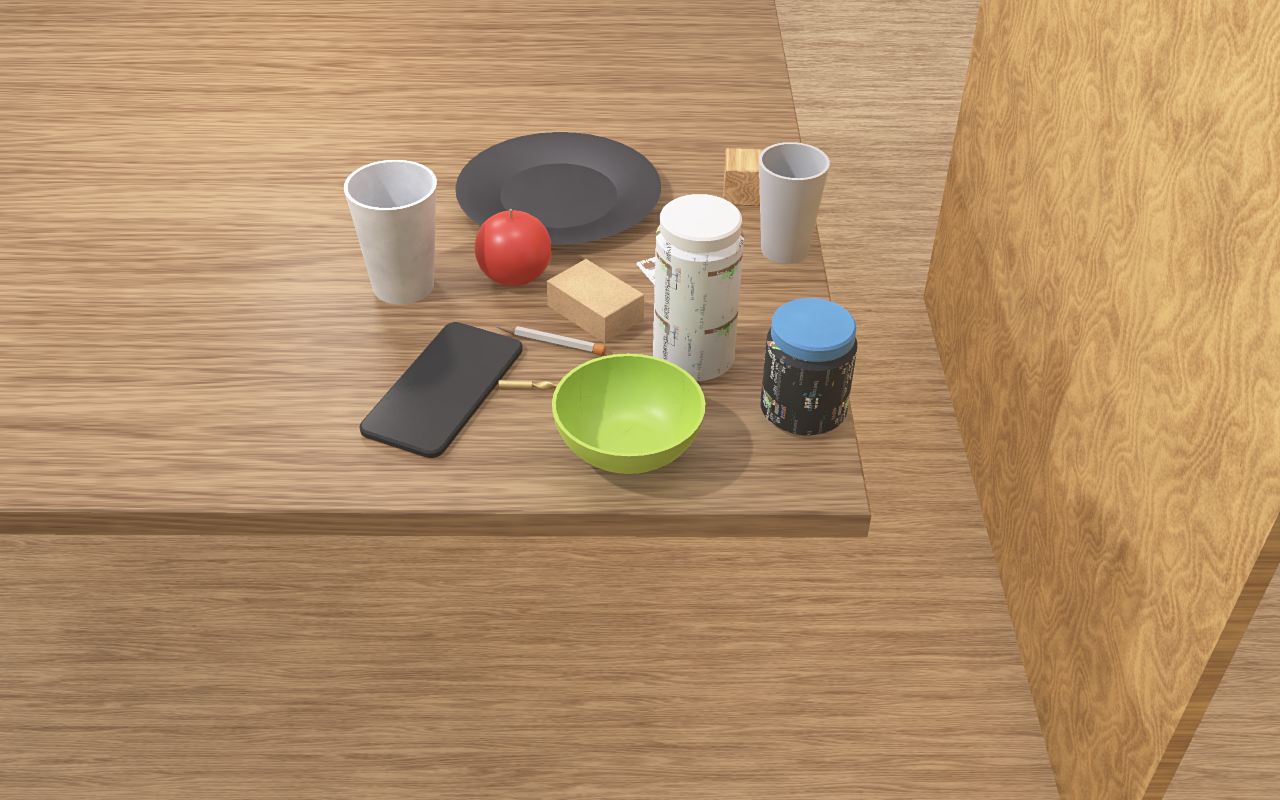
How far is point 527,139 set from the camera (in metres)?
1.44

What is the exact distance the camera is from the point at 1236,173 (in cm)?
112.1

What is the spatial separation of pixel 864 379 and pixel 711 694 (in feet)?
2.15

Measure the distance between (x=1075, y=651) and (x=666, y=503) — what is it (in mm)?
677

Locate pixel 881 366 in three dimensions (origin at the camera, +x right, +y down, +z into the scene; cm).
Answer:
(38.3, -5.3, 213.5)

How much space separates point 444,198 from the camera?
1.38 metres

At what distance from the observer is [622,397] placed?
3.720ft

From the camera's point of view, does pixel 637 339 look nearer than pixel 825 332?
No

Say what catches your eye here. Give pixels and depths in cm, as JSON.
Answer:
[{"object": "jar", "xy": [808, 366], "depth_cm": 106.8}]

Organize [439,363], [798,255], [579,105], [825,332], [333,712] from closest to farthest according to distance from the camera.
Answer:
[825,332]
[439,363]
[798,255]
[579,105]
[333,712]

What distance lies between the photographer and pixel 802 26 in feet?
9.89

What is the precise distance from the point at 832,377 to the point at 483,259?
357 mm

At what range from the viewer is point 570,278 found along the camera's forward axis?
1231 mm

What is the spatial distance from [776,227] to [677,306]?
8.14 inches

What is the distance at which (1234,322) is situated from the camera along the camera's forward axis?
1.12 m

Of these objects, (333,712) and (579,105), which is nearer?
(579,105)

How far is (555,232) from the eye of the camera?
4.331ft

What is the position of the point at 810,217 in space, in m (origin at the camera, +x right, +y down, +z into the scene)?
(0.161, -0.172, 1.270)
